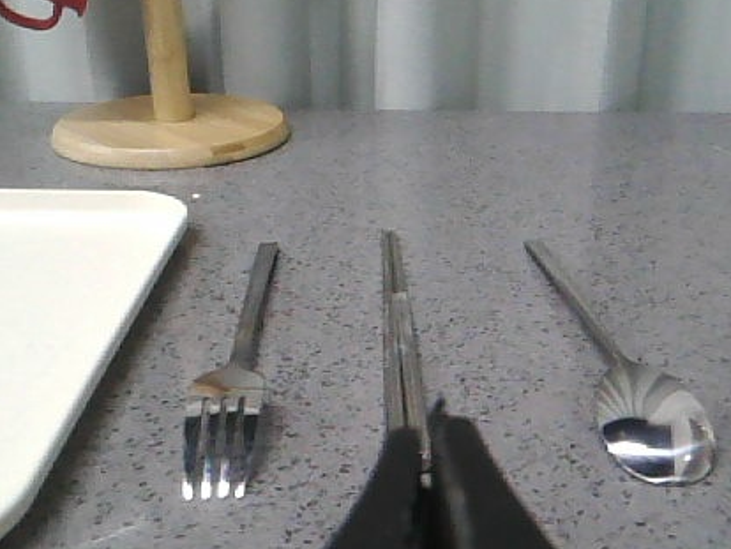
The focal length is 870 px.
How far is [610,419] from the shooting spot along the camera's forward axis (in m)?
0.276

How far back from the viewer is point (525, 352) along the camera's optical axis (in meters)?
0.330

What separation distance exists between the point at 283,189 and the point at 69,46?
0.268 meters

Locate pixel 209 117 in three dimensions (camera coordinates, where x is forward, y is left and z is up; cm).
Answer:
(58.3, 10.4, 10.5)

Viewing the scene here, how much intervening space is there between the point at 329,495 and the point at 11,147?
0.397 meters

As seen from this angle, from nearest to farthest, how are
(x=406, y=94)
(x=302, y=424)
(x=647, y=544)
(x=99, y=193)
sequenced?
(x=647, y=544)
(x=302, y=424)
(x=99, y=193)
(x=406, y=94)

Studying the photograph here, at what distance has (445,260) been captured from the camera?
1.333 ft

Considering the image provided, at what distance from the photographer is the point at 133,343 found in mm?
339

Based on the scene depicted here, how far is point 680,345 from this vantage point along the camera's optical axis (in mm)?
334

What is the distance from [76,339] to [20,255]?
9.2 cm

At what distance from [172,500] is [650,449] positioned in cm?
14.3

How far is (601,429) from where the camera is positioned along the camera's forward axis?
276mm

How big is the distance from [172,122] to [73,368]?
0.285m

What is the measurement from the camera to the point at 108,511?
254mm

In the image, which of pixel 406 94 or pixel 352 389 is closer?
pixel 352 389

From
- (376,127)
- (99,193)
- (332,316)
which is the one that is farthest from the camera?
(376,127)

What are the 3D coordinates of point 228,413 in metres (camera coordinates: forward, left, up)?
(0.268, 0.041, -0.042)

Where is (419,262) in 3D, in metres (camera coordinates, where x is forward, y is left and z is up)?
(0.404, -0.025, 0.006)

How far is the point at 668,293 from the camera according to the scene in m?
0.375

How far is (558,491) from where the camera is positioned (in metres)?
0.257

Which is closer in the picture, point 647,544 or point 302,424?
point 647,544

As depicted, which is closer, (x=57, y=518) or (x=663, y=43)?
(x=57, y=518)

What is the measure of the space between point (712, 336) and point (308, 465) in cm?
17.4
